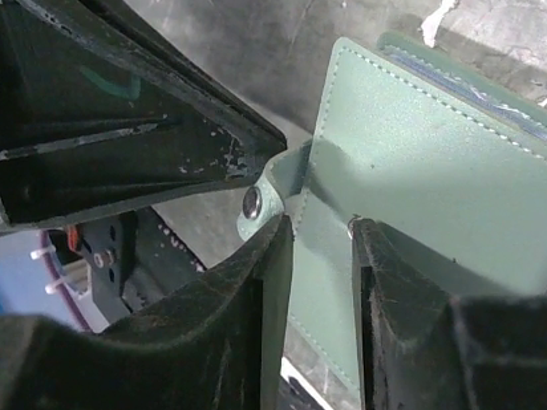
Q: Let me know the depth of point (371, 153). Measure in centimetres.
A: 14.0 centimetres from the camera.
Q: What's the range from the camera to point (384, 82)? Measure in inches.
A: 5.1 inches or so.
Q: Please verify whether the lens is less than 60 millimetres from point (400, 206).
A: no
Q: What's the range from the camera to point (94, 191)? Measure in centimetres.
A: 16.1 centimetres.
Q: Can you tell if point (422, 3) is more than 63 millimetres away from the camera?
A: yes
